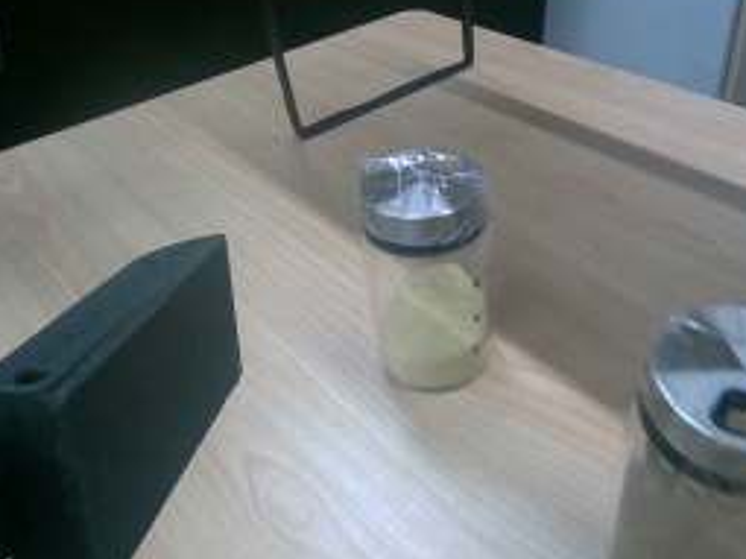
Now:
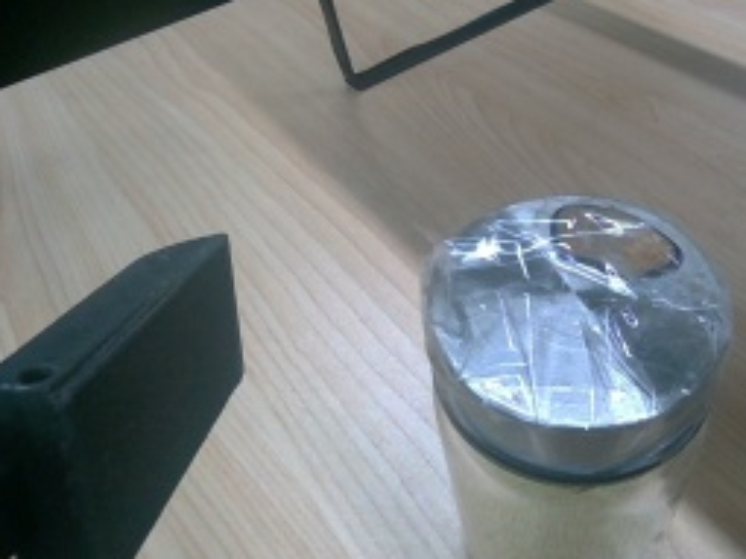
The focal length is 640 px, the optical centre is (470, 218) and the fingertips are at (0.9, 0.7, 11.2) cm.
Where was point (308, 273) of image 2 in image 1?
[279, 247]
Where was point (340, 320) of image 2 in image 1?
[303, 270]
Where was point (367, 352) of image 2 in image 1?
[321, 285]
